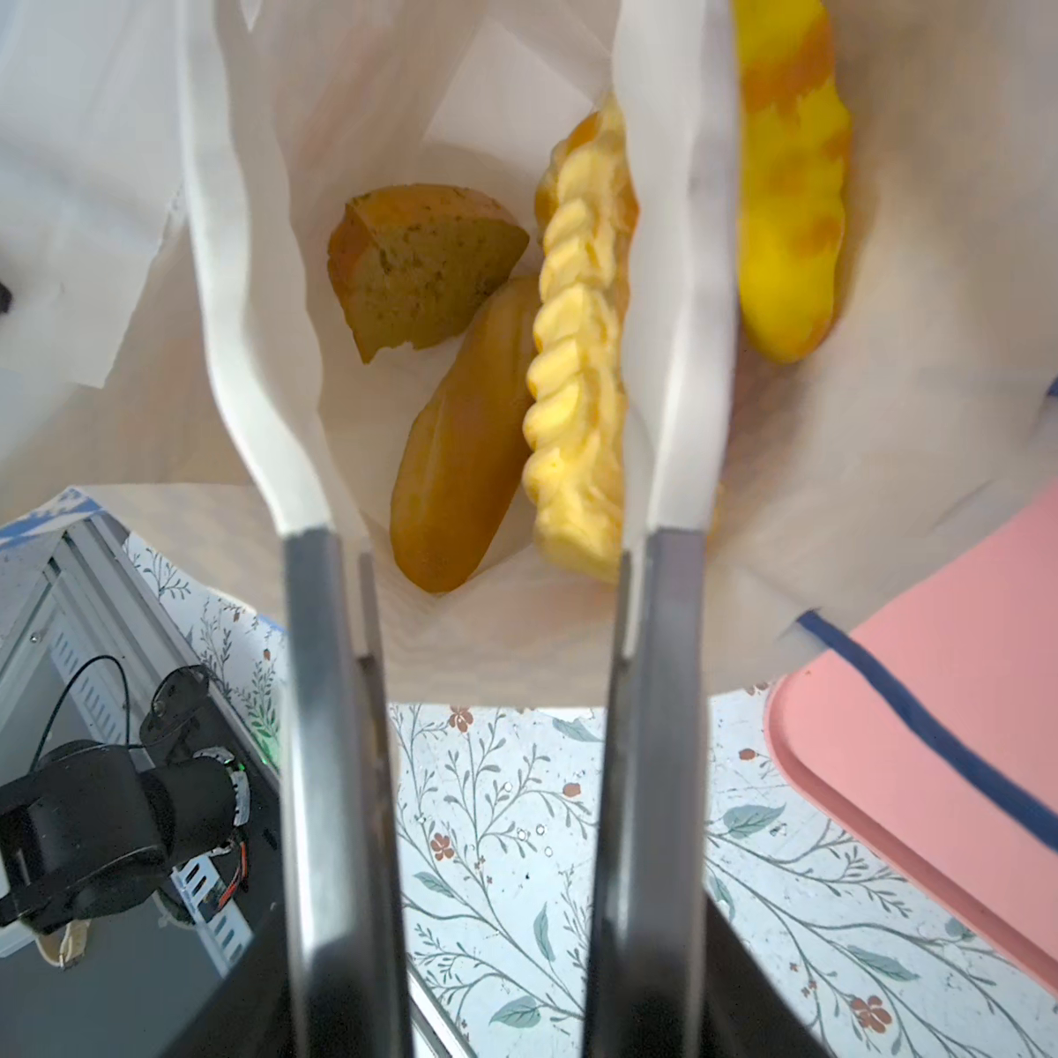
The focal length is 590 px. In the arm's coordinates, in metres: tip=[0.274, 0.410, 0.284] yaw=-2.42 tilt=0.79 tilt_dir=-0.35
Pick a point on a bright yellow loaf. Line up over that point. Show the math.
Bright yellow loaf: at (793, 182)
Where the gripper would land: (700, 706)
Offset right in the image ≈ 0.060 m
Offset up in the image ≈ 0.153 m
Image right, in the arm's axes = (cos(yaw), sin(yaw)) = (cos(-2.42), sin(-2.42)) = (-0.751, -0.661)
Image up, in the arm's axes = (-sin(yaw), cos(yaw)) = (0.661, -0.751)
Move = offset right × image right + offset up × image up = 0.060 × (-0.751, -0.661) + 0.153 × (0.661, -0.751) = (0.056, -0.155) m
Goal = tip + move = (0.274, 0.410) + (0.056, -0.155) = (0.330, 0.255) m
Length of the move = √(0.056² + (-0.155)²) = 0.165 m
Lined up before the move (within 0.02 m)? 0.165 ≥ 0.02, so no
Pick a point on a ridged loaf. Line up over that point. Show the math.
Ridged loaf: at (577, 386)
Where the gripper would land: (700, 706)
Offset right in the image ≈ 0.000 m
Offset up in the image ≈ 0.096 m
Image right, in the arm's axes = (cos(yaw), sin(yaw)) = (cos(-2.42), sin(-2.42)) = (-0.751, -0.661)
Image up, in the arm's axes = (-sin(yaw), cos(yaw)) = (0.661, -0.751)
Move = offset right × image right + offset up × image up = 0.000 × (-0.751, -0.661) + 0.096 × (0.661, -0.751) = (0.063, -0.072) m
Goal = tip + move = (0.274, 0.410) + (0.063, -0.072) = (0.337, 0.338) m
Length of the move = √(0.063² + (-0.072)²) = 0.096 m
Lined up before the move (within 0.02 m)? 0.096 ≥ 0.02, so no
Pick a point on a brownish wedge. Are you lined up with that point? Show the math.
Brownish wedge: at (416, 266)
Where the gripper would land: (700, 706)
Offset right in the image ≈ -0.054 m
Offset up in the image ≈ 0.147 m
Image right, in the arm's axes = (cos(yaw), sin(yaw)) = (cos(-2.42), sin(-2.42)) = (-0.751, -0.661)
Image up, in the arm's axes = (-sin(yaw), cos(yaw)) = (0.661, -0.751)
Move = offset right × image right + offset up × image up = -0.054 × (-0.751, -0.661) + 0.147 × (0.661, -0.751) = (0.138, -0.075) m
Goal = tip + move = (0.274, 0.410) + (0.138, -0.075) = (0.412, 0.335) m
Length of the move = √(0.138² + (-0.075)²) = 0.157 m
Lined up (within 0.02 m)? 0.157 ≥ 0.02, so no
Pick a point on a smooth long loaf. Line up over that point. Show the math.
Smooth long loaf: at (464, 438)
Where the gripper would land: (700, 706)
Offset right in the image ≈ -0.046 m
Offset up in the image ≈ 0.095 m
Image right, in the arm's axes = (cos(yaw), sin(yaw)) = (cos(-2.42), sin(-2.42)) = (-0.751, -0.661)
Image up, in the arm's axes = (-sin(yaw), cos(yaw)) = (0.661, -0.751)
Move = offset right × image right + offset up × image up = -0.046 × (-0.751, -0.661) + 0.095 × (0.661, -0.751) = (0.097, -0.041) m
Goal = tip + move = (0.274, 0.410) + (0.097, -0.041) = (0.371, 0.369) m
Length of the move = √(0.097² + (-0.041)²) = 0.105 m
Lined up before the move (within 0.02 m)? 0.105 ≥ 0.02, so no
